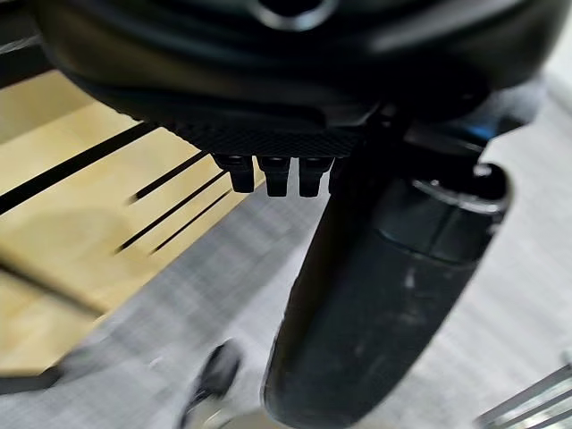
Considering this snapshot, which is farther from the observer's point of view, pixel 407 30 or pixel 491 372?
pixel 491 372

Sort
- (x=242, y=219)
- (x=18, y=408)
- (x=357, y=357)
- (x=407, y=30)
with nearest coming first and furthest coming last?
(x=407, y=30)
(x=357, y=357)
(x=18, y=408)
(x=242, y=219)

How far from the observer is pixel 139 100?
54mm

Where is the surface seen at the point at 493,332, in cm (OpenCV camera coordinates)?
(63.2, 34.5, 88.9)

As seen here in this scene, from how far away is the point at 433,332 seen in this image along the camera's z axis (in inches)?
2.49

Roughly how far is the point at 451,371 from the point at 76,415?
88.7cm

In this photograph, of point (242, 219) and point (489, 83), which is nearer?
point (489, 83)

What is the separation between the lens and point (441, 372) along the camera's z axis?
0.756m

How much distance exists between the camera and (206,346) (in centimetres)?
61.2

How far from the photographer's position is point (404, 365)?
64mm

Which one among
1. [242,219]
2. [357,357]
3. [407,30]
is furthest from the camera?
[242,219]

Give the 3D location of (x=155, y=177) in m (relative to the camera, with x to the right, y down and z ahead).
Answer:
(-0.172, -0.058, 0.320)

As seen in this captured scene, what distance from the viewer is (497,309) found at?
946mm

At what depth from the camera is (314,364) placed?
0.067m

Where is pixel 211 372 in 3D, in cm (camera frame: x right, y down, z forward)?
(-17.3, 28.4, 52.9)

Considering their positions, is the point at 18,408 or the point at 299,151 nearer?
the point at 299,151

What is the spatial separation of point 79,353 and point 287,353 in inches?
26.48

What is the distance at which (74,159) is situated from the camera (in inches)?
8.15

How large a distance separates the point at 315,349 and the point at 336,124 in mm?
51

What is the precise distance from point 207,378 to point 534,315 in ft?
3.767

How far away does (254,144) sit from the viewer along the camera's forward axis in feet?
0.249

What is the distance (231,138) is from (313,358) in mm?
60

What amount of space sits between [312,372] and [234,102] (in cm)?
6.5
